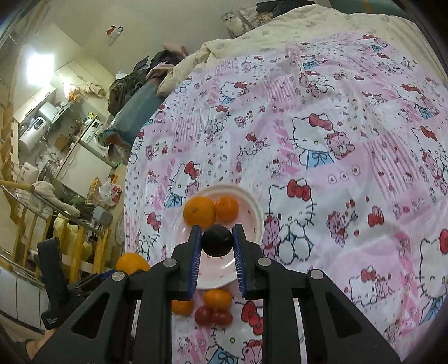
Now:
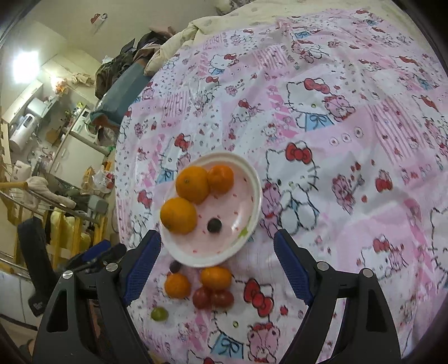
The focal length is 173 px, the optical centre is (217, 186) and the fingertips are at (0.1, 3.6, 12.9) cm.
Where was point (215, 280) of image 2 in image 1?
[217, 300]
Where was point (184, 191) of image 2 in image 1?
[191, 219]
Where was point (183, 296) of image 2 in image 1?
[185, 313]
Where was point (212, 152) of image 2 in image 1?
[220, 183]
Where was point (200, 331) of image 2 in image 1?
[200, 345]
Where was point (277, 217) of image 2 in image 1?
[275, 248]
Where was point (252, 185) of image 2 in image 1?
[255, 217]
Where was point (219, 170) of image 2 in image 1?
[225, 201]
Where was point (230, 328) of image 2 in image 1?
[227, 343]
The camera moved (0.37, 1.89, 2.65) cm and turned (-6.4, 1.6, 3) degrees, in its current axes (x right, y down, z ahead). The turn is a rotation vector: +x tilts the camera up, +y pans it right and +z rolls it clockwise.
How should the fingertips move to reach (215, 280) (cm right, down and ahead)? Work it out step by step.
Same point in image 1: (217, 300)
Lens distortion: too large to triangulate
Depth ≈ 20.3 cm
Right of the camera ≈ -0.2 cm
Down from the camera ≈ 12.2 cm
Offset = (right, down, depth) - fingertips = (-0.2, 12.2, 20.3) - (0.1, 3.6, 12.9) = (-0.3, 8.6, 7.4) cm
Between the fingers? no
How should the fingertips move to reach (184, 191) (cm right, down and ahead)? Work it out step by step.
Same point in image 1: (191, 219)
Lens distortion: small
With the camera's turn undone = (191, 219) rotated by (6.4, -1.6, -3) degrees = (188, 201)
Shift in y = 201 - 191 = 10 px
Pixels from centre = 201 - 186 = 15 px
Depth = (focal length × move down - pixels from centre × move ahead) / shift = (173 × 1.89 - 15 × 2.65) / 10 = (326.97 - 39.75) / 10 = 287.22 / 10 = 28.7 cm
Right of the camera = (x - centre x) × depth / focal length = (184 - 217) × 28.7 / 173 = -5.5 cm
Down from the camera = (y - centre y) × depth / focal length = (191 - 186) × 28.7 / 173 = 0.8 cm
Offset = (right, down, depth) - fingertips = (-5.5, 0.8, 28.7) - (0.1, 3.6, 12.9) = (-5.6, -2.8, 15.8) cm
Between the fingers? no
